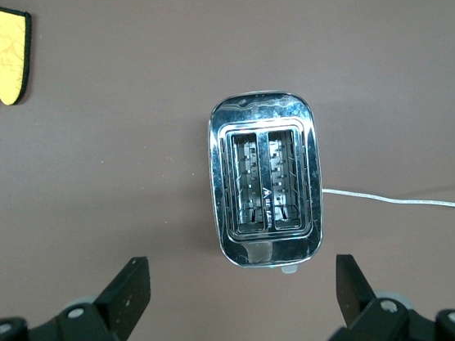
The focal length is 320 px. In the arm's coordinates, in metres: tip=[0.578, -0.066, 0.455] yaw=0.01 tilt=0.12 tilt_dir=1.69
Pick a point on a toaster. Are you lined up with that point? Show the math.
Toaster: pixel (263, 177)
Where the gripper would land: (257, 185)
Gap right in the image ≈ 0.009 m
Gap up in the image ≈ 0.015 m
Image right, in the arm's axes = (cos(yaw), sin(yaw)) = (cos(0.01), sin(0.01)) = (1.000, 0.010)
Image up, in the arm's axes = (-sin(yaw), cos(yaw)) = (-0.010, 1.000)
Move = gap right · image right + gap up · image up = 0.009 · (1.000, 0.010) + 0.015 · (-0.010, 1.000) = (0.009, 0.015) m
Target = tip + move = (0.578, -0.066) + (0.009, 0.015) = (0.587, -0.051) m
Distance to move = √(0.009² + 0.015²) = 0.017 m
Lined up (within 0.02 m)? 0.017 < 0.02, so yes
